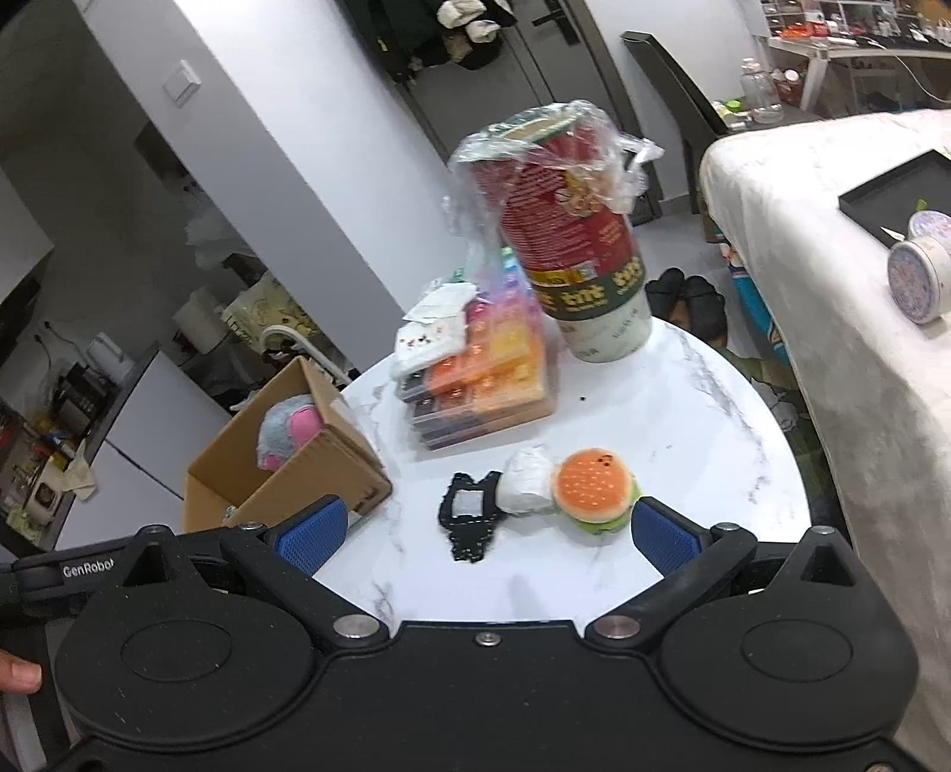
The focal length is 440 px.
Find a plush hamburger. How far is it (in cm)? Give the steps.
Location: (595, 489)
Edge pixels: (572, 517), (622, 461)
Size in the image = sqrt((622 - 572)^2 + (517 - 461)^2) = 75 px
Real size: about 4.8 cm
Distance = focal length * real size / size in the image = 440 * 4.8 / 75 = 28.2 cm
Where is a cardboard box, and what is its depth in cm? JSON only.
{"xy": [338, 462], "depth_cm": 34.1}
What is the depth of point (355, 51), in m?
1.154
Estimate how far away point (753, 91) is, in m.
1.002
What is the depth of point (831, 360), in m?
0.616
